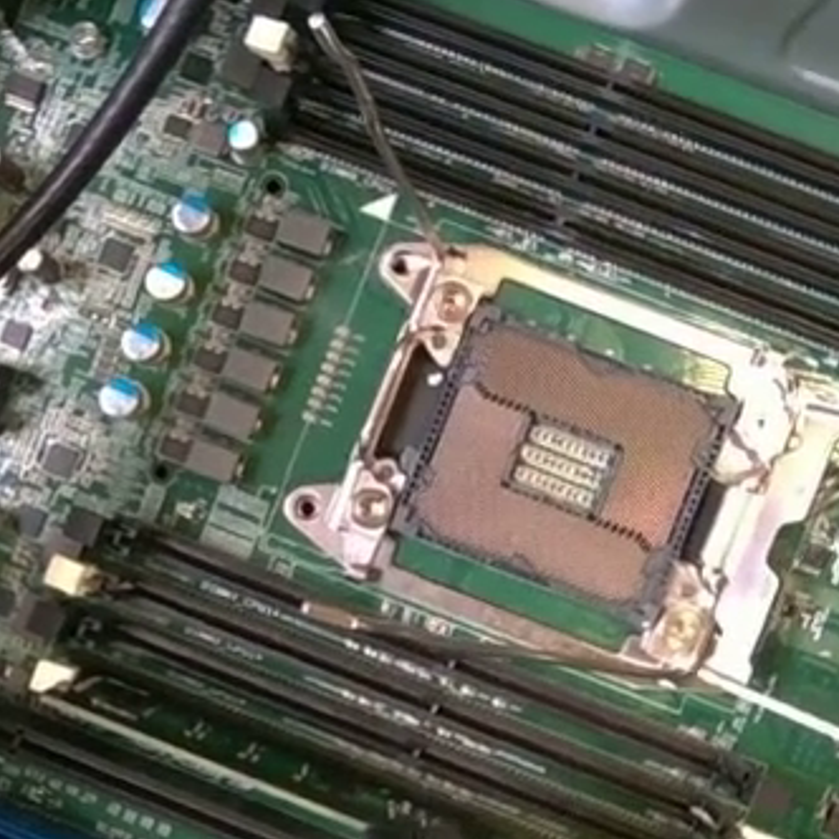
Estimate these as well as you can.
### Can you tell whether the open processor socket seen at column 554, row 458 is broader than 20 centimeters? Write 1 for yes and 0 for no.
0

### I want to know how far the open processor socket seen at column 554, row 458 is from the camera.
211 millimeters

